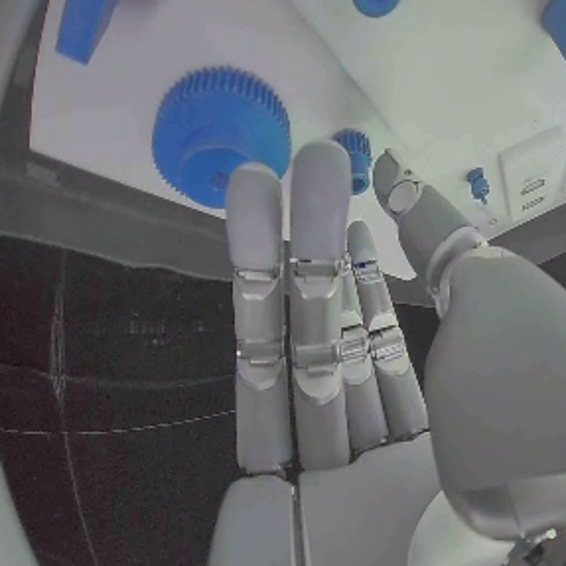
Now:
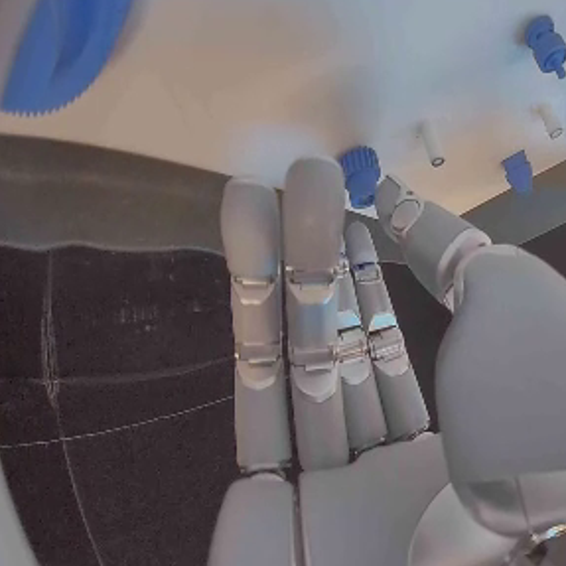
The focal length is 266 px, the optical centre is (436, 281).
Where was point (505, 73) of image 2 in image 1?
[456, 195]
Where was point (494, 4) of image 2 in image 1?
[447, 170]
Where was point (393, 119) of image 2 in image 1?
[391, 219]
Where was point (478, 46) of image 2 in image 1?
[439, 186]
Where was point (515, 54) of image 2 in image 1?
[461, 186]
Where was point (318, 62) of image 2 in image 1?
[357, 197]
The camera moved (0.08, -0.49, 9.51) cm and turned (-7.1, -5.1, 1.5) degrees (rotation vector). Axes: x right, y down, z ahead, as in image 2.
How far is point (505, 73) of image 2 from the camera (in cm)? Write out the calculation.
Same point in image 1: (456, 195)
Lens distortion: too large to triangulate
Depth by eye ≈ 11.0 cm
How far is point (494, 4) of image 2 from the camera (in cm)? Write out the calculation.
Same point in image 1: (447, 170)
Lens distortion: too large to triangulate
Depth by eye ≈ 7.5 cm
